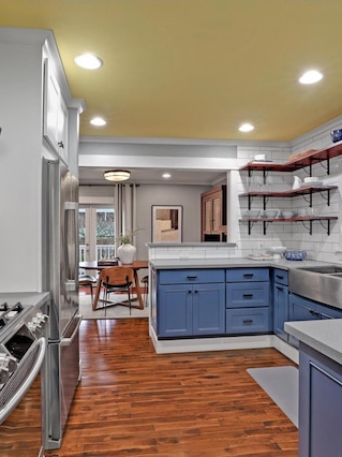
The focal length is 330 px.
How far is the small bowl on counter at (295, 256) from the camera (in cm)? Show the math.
Opposite edges: (283, 255), (307, 255)
Physical size ≈ 26.4 cm
Size in the image = 307 − 283 = 24 px
Distance from the camera = focal length × physical size / size in the image = 330 × 26.4 / 24 = 363.0 cm
